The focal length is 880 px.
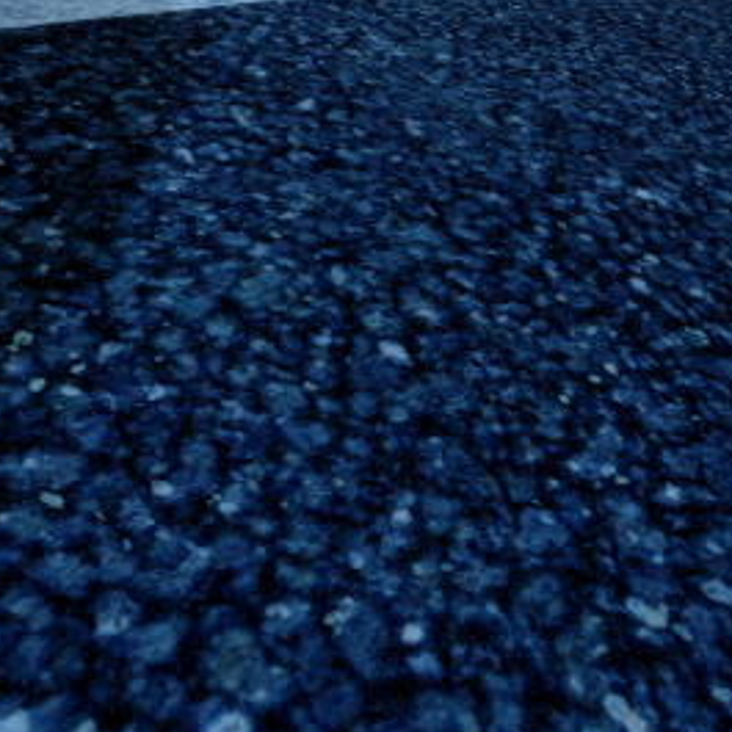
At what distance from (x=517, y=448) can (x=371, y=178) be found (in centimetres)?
70

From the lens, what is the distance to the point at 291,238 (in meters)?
1.42

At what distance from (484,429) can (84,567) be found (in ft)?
1.77

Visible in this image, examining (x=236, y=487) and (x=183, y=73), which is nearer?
(x=236, y=487)

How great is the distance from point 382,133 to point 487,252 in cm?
44

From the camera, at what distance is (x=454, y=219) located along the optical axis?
1592 millimetres

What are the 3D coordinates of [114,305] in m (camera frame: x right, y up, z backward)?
(-0.34, 0.09, -1.18)

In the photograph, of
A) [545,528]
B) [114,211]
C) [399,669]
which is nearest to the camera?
[399,669]

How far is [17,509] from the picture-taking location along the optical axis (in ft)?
2.93

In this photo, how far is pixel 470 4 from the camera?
269 centimetres

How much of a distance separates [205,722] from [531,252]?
3.38ft

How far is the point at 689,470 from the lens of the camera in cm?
120

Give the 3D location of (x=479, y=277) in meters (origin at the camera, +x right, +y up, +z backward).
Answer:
(0.18, 0.15, -1.46)

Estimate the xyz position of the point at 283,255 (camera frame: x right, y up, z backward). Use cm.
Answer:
(-13, 18, -137)

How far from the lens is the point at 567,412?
1.24 metres

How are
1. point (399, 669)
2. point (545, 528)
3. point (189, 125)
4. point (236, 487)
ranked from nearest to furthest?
1. point (399, 669)
2. point (236, 487)
3. point (545, 528)
4. point (189, 125)

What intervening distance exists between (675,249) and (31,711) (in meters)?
1.38

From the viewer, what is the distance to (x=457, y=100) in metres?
2.04

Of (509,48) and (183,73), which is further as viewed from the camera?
(509,48)

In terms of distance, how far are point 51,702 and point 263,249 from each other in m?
0.78

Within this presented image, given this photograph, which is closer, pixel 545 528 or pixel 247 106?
pixel 545 528

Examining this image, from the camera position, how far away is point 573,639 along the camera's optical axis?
945 mm

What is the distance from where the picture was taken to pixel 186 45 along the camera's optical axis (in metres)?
1.94
